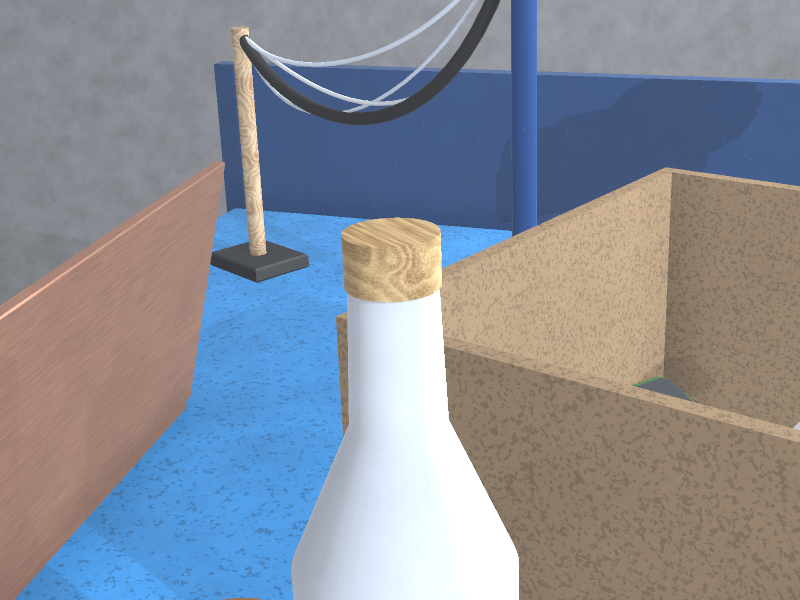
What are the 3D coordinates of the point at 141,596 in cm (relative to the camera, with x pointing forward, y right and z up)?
(72.7, -15.4, -17.6)

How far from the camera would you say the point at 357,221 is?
1435mm

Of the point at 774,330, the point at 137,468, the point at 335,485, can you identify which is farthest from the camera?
the point at 137,468

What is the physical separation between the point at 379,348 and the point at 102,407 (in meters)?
0.459

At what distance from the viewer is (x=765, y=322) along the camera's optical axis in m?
0.723

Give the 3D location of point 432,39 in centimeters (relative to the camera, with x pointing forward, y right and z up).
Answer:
(320.9, 8.5, 68.3)

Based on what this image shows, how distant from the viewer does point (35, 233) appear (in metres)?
3.303

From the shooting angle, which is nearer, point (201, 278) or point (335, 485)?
point (335, 485)

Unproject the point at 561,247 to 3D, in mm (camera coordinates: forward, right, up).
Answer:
(649, 86, 28)

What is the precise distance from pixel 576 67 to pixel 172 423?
2513 millimetres

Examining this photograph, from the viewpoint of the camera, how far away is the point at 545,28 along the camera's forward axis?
126.91 inches

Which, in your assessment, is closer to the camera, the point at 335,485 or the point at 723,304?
the point at 335,485

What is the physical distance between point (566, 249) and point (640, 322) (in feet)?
0.362

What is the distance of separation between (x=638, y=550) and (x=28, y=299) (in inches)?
13.55

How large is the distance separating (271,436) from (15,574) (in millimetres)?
246

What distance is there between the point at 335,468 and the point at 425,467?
3.2 cm

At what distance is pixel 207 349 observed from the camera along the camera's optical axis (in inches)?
42.66

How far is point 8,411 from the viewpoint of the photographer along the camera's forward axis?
0.647 metres

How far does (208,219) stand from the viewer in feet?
2.927

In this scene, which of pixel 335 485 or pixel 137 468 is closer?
pixel 335 485

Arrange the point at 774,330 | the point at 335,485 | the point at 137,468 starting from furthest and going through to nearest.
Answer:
the point at 137,468 > the point at 774,330 > the point at 335,485

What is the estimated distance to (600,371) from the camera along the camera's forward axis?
2.334 ft

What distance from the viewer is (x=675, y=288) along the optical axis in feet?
2.477
